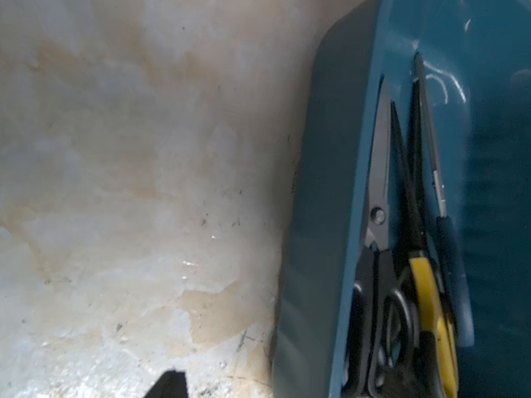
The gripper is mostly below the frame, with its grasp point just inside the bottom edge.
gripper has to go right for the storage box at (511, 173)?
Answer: Yes
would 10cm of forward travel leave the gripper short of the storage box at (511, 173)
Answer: Yes
